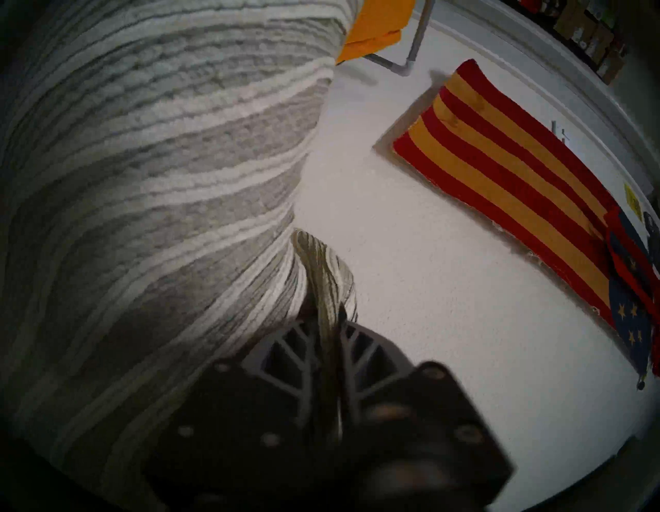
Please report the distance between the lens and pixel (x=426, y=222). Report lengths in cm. 33.4
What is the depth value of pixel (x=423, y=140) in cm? 37.3
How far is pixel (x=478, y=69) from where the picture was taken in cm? 43.7
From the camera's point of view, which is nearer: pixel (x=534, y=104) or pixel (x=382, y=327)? pixel (x=382, y=327)
